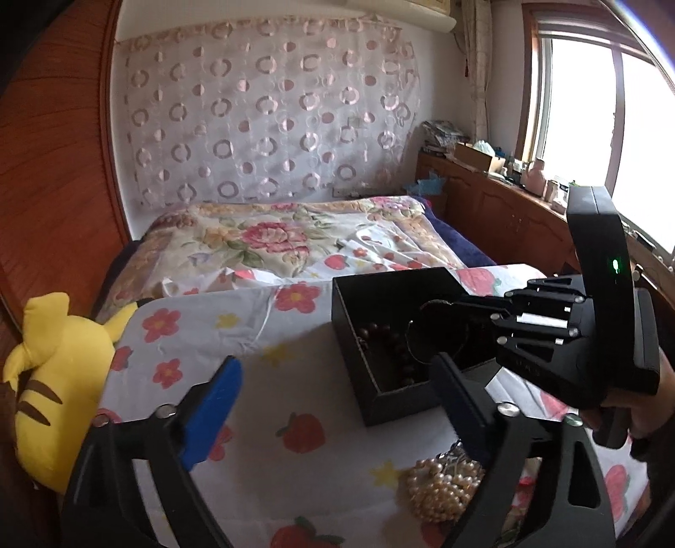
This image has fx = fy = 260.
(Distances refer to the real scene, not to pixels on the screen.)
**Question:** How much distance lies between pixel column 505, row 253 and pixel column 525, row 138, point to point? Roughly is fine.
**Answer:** 0.9 metres.

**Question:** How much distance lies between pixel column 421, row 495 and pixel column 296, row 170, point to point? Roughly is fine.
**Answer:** 2.0 metres.

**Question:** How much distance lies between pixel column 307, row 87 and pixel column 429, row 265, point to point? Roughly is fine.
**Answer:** 1.6 metres.

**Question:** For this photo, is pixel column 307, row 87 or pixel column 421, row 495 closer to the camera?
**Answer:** Pixel column 421, row 495.

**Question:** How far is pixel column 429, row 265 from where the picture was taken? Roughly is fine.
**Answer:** 0.8 metres.

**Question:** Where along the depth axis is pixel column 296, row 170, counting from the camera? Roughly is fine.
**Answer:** 1.8 metres.

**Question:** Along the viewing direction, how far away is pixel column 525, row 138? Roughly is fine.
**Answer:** 1.3 metres.

